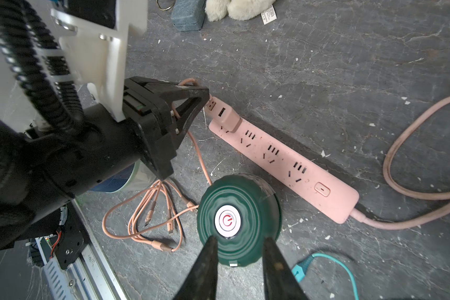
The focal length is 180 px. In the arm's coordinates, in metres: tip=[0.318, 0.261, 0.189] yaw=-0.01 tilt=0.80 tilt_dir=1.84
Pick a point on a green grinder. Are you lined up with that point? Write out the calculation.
Green grinder: at (239, 209)
Spot straight below the gripper: (263, 227)
Error right in the picture ≈ -0.021 m
Error up in the picture ≈ 0.015 m
Picture right, in the arm's axes = (cos(yaw), sin(yaw)) = (cos(-0.01), sin(-0.01)) = (1.000, -0.010)
Picture up, in the arm's axes = (-sin(yaw), cos(yaw)) = (0.010, 1.000)
Move = error right × picture right + error up × picture up = -0.021 × (1.000, -0.010) + 0.015 × (0.010, 1.000) = (-0.021, 0.015) m
Target = tip + move = (0.318, 0.261) + (-0.021, 0.015) = (0.297, 0.276) m
Distance to move = √((-0.021)² + 0.015²) = 0.026 m
Lined up (within 0.02 m)? 0.026 ≥ 0.02, so no
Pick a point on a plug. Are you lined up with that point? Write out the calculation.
Plug: at (218, 109)
Spot straight below the gripper: (263, 227)
Error right in the picture ≈ -0.062 m
Error up in the picture ≈ 0.131 m
Picture right, in the arm's axes = (cos(yaw), sin(yaw)) = (cos(-0.01), sin(-0.01)) = (1.000, -0.010)
Picture up, in the arm's axes = (-sin(yaw), cos(yaw)) = (0.010, 1.000)
Move = error right × picture right + error up × picture up = -0.062 × (1.000, -0.010) + 0.131 × (0.010, 1.000) = (-0.061, 0.132) m
Target = tip + move = (0.318, 0.261) + (-0.061, 0.132) = (0.257, 0.393) m
Distance to move = √((-0.061)² + 0.132²) = 0.145 m
Lined up (within 0.02 m)? 0.145 ≥ 0.02, so no
